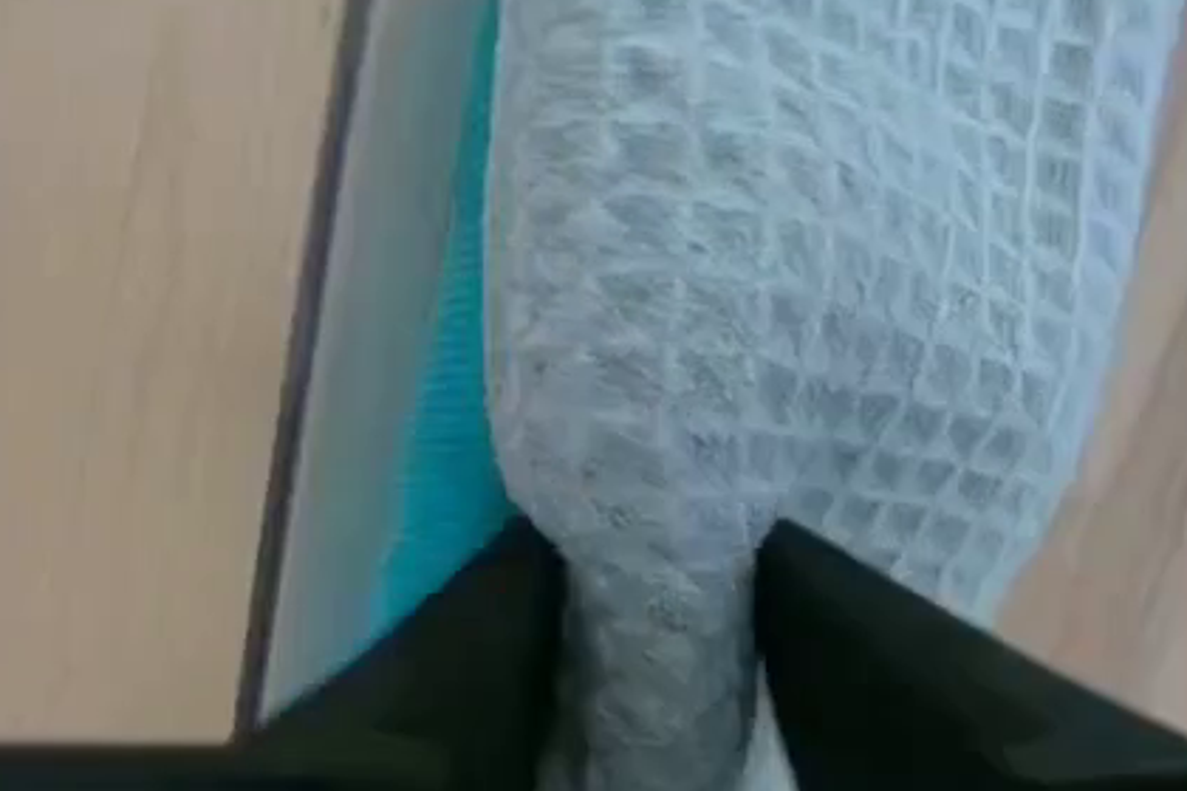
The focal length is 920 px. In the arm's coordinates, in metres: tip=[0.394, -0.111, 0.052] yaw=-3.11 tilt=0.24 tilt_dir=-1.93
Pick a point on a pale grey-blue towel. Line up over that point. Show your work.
Pale grey-blue towel: pixel (654, 634)
Spot straight below the gripper: (642, 577)
Offset right in the picture ≈ -0.002 m
Offset up in the picture ≈ 0.001 m
Picture right, in the arm's axes = (cos(yaw), sin(yaw)) = (cos(-3.11), sin(-3.11)) = (-1.000, -0.032)
Picture up, in the arm's axes = (-sin(yaw), cos(yaw)) = (0.032, -1.000)
Move = offset right · picture right + offset up · picture up = -0.002 · (-1.000, -0.032) + 0.001 · (0.032, -1.000) = (0.002, -0.001) m
Goal = tip + move = (0.394, -0.111) + (0.002, -0.001) = (0.396, -0.112) m
Length of the move = √(0.002² + (-0.001)²) = 0.002 m
Already lined up (within 0.02 m)? 0.002 < 0.02, so yes
